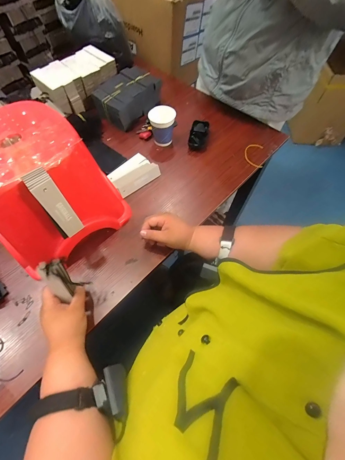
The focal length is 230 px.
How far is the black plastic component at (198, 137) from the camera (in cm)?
69.3
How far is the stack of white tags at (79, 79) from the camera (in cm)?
73.0
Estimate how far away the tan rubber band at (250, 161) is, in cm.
68.0
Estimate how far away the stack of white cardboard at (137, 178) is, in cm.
61.4
